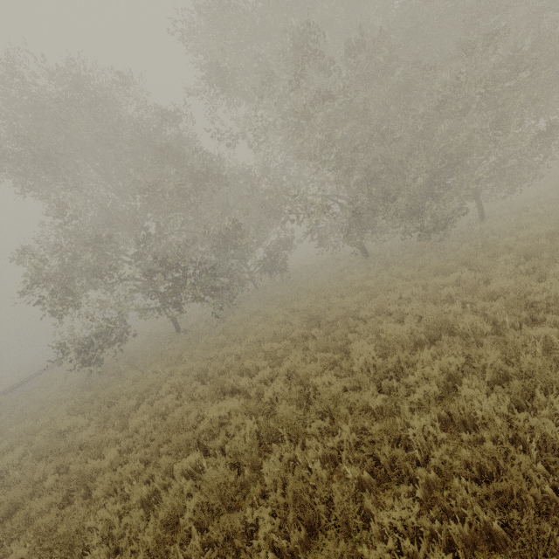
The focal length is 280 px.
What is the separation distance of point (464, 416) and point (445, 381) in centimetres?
102

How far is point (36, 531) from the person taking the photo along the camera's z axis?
5.44 m

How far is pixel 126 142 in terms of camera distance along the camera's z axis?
15250 mm

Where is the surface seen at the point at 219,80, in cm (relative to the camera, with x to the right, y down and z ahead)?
(-303, -1008, 1417)

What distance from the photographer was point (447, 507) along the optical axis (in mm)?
3182

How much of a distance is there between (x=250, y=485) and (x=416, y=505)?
2.86 metres

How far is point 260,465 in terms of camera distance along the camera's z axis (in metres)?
5.15

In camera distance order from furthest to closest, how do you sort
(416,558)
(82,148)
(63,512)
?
1. (82,148)
2. (63,512)
3. (416,558)

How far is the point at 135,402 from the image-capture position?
9.80m

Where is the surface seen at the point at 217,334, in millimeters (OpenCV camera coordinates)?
(-3449, 3063, 15438)

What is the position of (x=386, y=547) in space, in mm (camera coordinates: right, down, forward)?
(1089, 2726, 2846)

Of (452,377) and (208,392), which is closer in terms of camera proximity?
(452,377)

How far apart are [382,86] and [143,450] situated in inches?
652

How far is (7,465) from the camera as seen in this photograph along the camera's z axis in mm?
8688

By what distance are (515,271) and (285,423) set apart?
8220 millimetres

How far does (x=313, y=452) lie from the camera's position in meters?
4.48

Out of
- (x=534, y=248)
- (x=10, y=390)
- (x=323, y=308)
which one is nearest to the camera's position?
(x=534, y=248)

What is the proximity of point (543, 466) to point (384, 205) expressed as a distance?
12.9 metres

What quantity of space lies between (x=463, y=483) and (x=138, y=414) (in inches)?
345

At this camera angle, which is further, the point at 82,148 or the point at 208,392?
the point at 82,148

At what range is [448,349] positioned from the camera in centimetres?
575

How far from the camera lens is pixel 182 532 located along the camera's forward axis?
427 centimetres

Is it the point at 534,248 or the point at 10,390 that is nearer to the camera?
the point at 534,248
